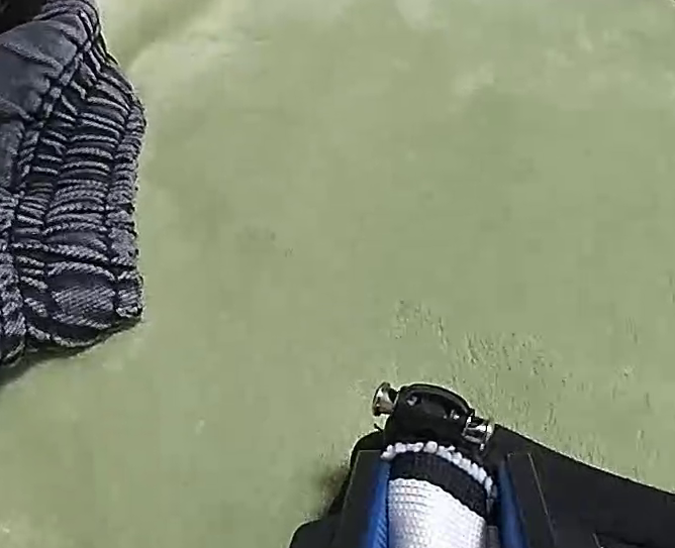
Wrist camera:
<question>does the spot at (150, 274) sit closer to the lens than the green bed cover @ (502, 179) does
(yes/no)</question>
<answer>yes</answer>
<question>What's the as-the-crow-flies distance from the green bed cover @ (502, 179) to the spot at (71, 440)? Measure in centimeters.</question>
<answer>about 18.2 cm</answer>
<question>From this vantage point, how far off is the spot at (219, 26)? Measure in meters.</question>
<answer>about 0.318 m</answer>
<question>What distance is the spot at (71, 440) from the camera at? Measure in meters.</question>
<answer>about 0.141 m</answer>
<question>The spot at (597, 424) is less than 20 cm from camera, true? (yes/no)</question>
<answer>yes</answer>
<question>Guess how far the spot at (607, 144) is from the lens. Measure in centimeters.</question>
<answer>about 27.2 cm</answer>
